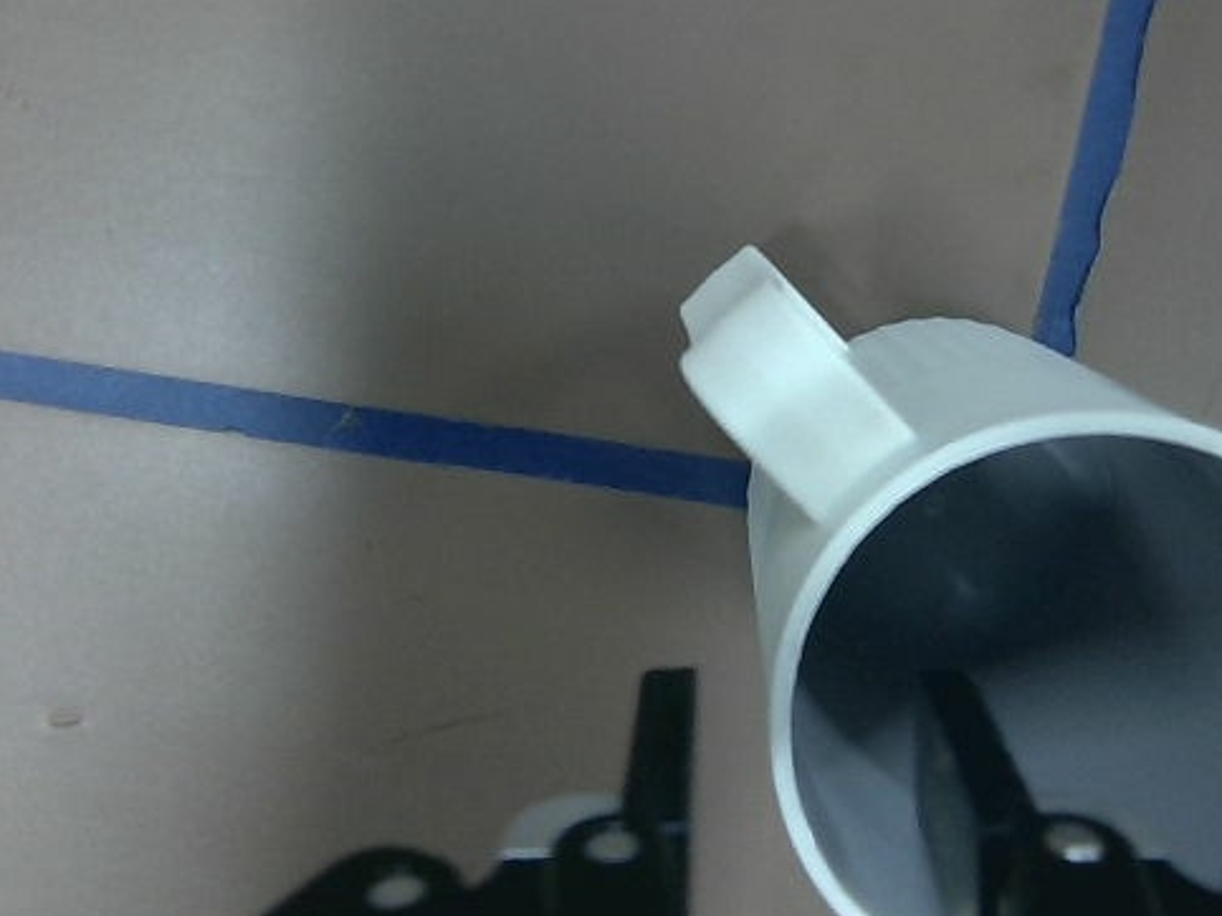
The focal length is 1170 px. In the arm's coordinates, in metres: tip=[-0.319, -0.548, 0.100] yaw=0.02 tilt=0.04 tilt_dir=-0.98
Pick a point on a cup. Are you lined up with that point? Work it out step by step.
Cup: pixel (1086, 474)
Spot straight below the gripper: (803, 745)
Offset right in the image ~ 0.067 m
Offset up in the image ~ 0.014 m
Image right, in the arm's axes = (cos(yaw), sin(yaw)) = (cos(0.02), sin(0.02)) = (1.000, 0.020)
Image up, in the arm's axes = (-sin(yaw), cos(yaw)) = (-0.020, 1.000)
Move = offset right * image right + offset up * image up = 0.067 * (1.000, 0.020) + 0.014 * (-0.020, 1.000) = (0.067, 0.015) m
Goal = tip + move = (-0.319, -0.548) + (0.067, 0.015) = (-0.252, -0.533) m
Distance to move = sqrt(0.067**2 + 0.015**2) = 0.069 m
Lined up (within 0.02 m)? 0.069 >= 0.02, so no
